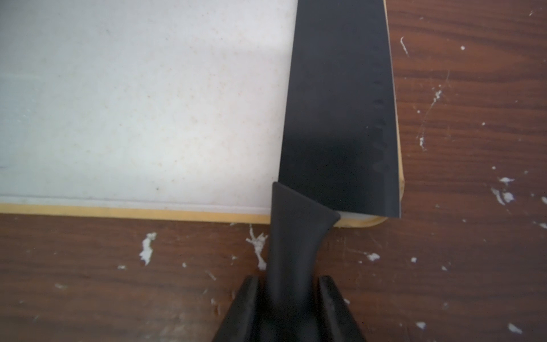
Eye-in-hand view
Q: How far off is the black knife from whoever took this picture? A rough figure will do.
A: 114 mm
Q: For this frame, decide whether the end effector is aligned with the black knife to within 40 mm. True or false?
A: False
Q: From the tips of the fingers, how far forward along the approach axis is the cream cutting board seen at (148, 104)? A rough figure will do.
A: 58 mm
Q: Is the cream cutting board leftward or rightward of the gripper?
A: Left
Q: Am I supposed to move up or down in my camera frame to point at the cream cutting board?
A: Up
